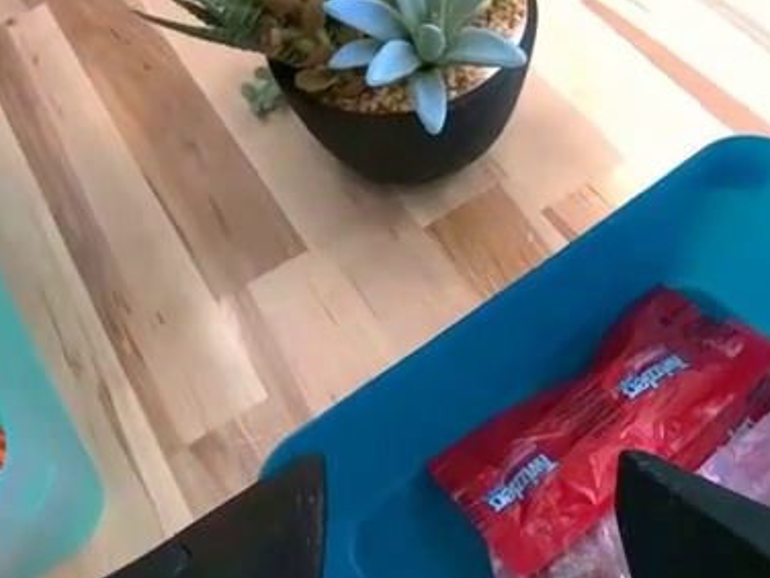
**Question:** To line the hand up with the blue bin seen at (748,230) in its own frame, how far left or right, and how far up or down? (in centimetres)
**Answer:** The gripper should go 9.6 cm to the right and 2.1 cm up.

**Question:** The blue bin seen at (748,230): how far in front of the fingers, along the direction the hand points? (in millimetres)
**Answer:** Roughly 121 mm.

